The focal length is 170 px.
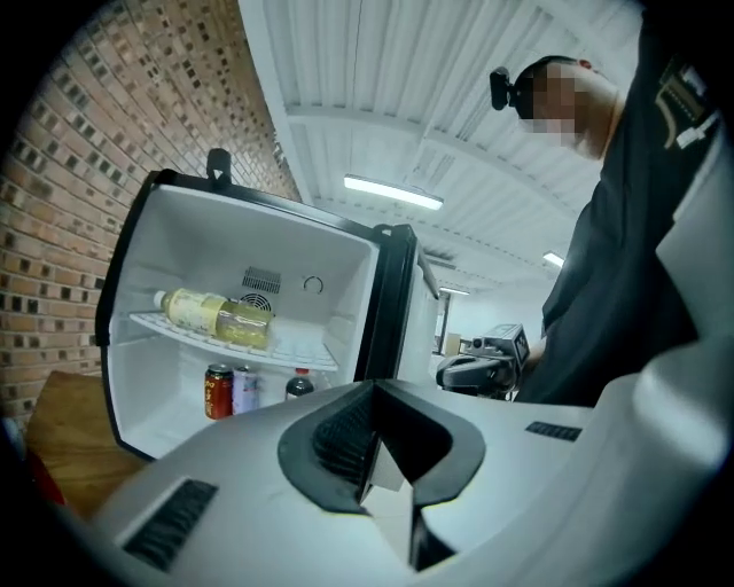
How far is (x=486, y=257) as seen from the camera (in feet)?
12.18

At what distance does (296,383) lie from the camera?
0.34 meters

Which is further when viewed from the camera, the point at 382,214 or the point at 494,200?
the point at 382,214

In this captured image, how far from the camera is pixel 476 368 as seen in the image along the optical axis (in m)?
0.22

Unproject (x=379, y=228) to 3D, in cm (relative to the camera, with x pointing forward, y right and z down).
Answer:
(27.6, 1.5, -10.5)

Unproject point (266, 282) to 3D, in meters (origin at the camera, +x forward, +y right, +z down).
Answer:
(0.385, -0.252, -0.023)

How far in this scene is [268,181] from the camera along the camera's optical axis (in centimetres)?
137.1

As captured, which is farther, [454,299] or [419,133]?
[454,299]

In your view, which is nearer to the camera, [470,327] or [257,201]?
[257,201]

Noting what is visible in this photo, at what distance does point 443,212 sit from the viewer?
2776 mm

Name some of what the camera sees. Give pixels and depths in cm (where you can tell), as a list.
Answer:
- yellow drink bottle (216, 319): 22.0 cm
- shelf (302, 353)

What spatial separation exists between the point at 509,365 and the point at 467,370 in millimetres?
80

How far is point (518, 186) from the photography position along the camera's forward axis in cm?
150.1

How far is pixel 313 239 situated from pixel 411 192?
1946 mm

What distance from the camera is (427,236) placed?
11.602ft

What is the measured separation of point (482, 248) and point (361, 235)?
4209 mm

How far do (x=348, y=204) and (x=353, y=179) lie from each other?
1436mm

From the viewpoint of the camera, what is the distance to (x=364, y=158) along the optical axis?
6.295 feet
